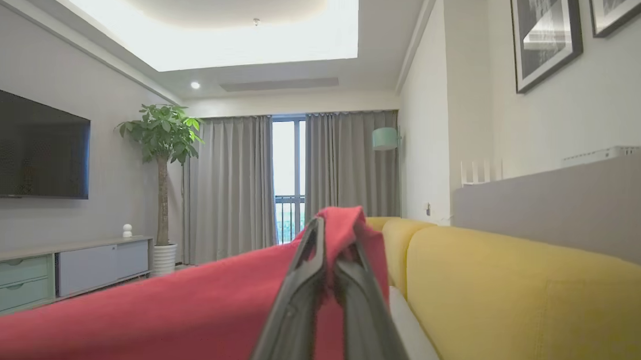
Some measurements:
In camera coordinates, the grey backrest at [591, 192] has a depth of 0.68 m.
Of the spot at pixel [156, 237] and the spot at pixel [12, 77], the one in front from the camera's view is the spot at pixel [12, 77].
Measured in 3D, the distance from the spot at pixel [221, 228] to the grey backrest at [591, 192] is 3.91 m.
